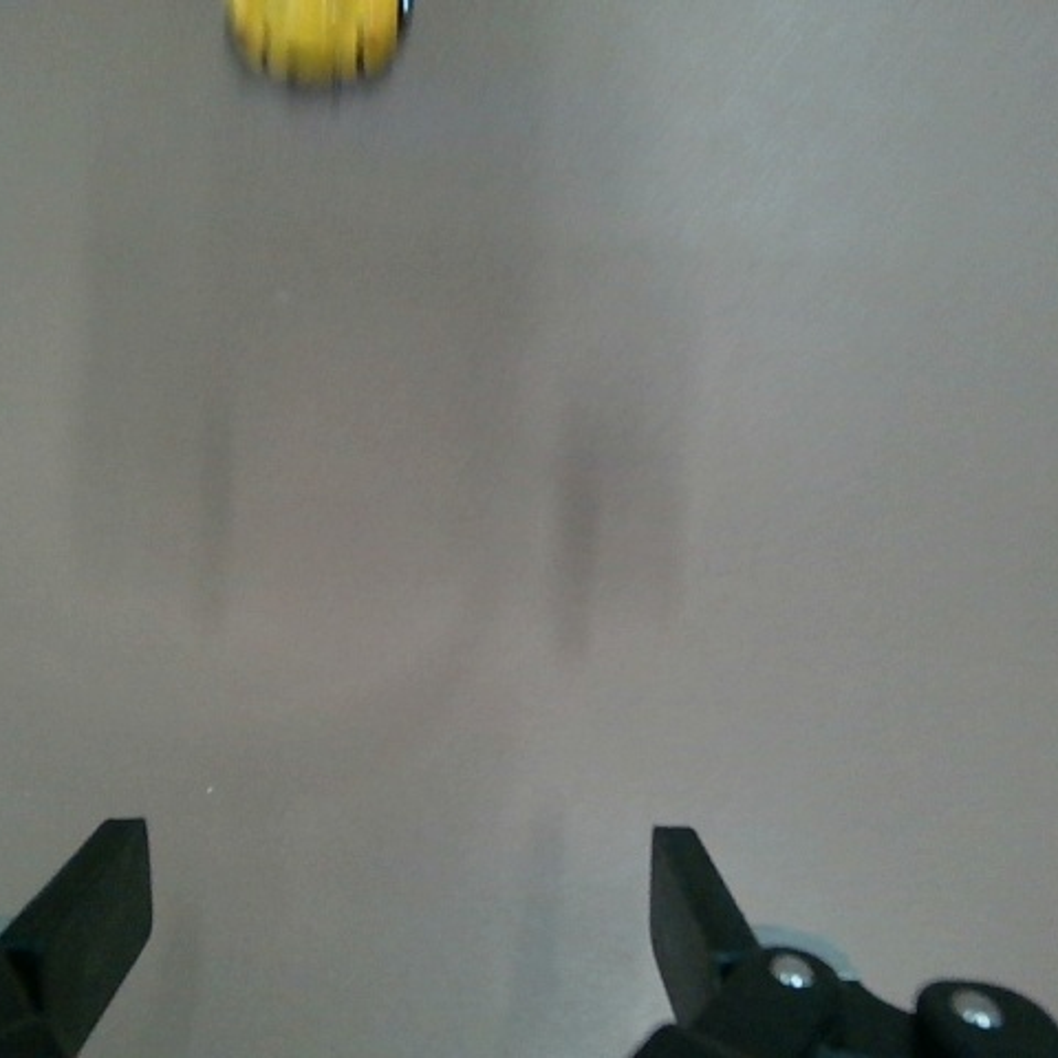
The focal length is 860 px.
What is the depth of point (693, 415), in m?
0.22
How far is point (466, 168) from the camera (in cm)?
22.3
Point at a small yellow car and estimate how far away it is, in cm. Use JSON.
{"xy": [305, 42], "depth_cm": 22.5}
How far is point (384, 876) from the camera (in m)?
0.23
